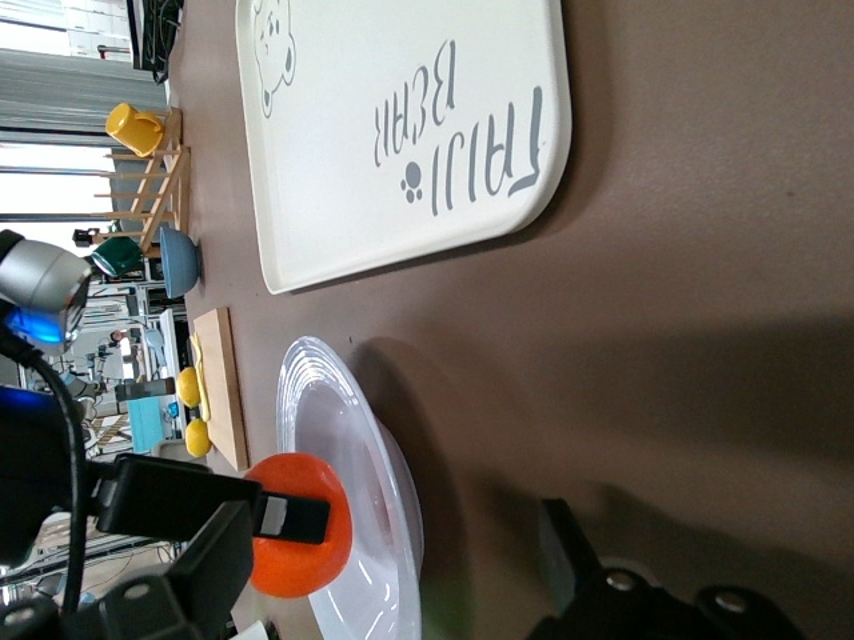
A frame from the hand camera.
1. Tell the distance of the fingers tips to the plate seen at (324, 419). Reply in plain English.
20.1 centimeters in a straight line.
